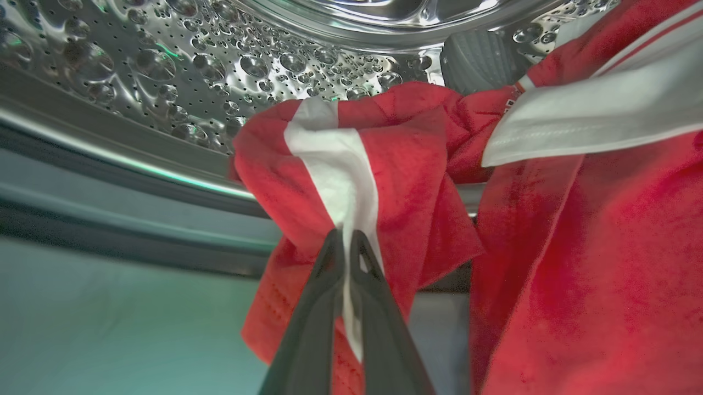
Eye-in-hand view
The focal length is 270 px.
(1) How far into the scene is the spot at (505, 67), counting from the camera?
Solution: around 0.235 meters
